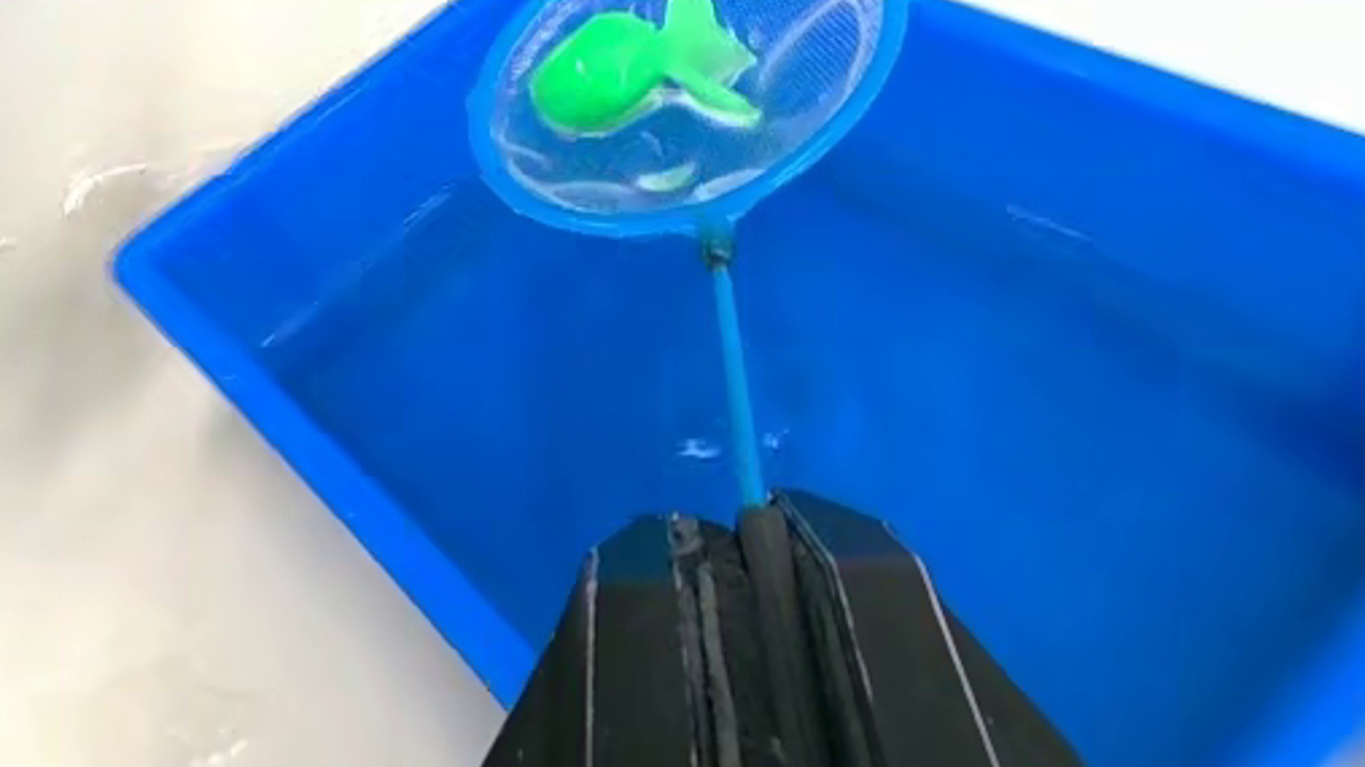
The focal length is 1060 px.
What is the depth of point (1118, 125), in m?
0.229
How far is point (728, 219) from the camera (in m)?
0.181
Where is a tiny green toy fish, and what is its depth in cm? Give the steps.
Position in the image: (599, 79)
Endpoints: (548, 55), (741, 44)
Size in the image = sqrt((741 - 548)**2 + (55 - 44)**2) = 193 px
Physical size ~ 3.4 cm
Depth = focal length * physical size / size in the image = 1060 * 3.4 / 193 = 18.7 cm
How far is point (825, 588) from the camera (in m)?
0.072
